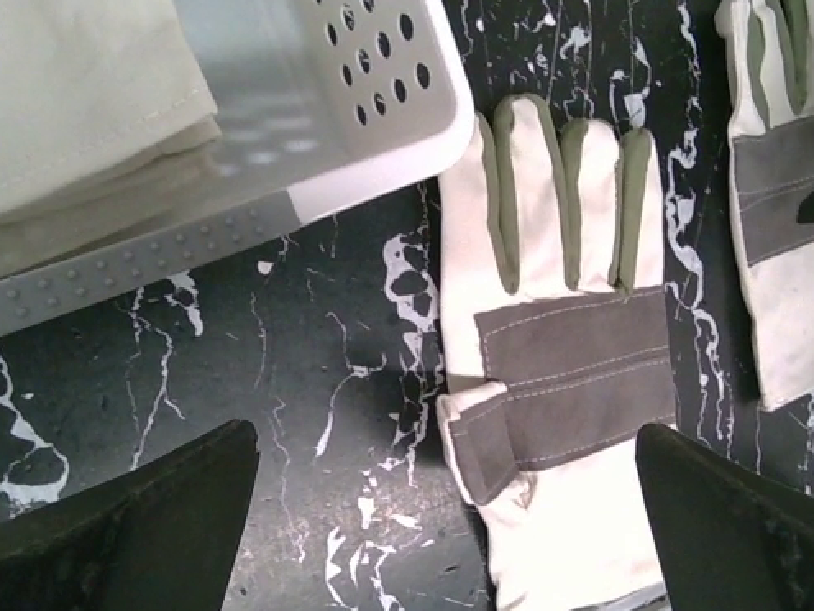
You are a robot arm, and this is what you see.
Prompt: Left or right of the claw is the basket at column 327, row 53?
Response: left

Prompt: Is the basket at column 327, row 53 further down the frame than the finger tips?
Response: no

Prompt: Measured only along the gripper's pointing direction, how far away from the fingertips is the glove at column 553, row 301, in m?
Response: 0.134

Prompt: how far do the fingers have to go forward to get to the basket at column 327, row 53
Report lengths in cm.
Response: 15.8

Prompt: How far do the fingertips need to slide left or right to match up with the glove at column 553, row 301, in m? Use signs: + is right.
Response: +0.049

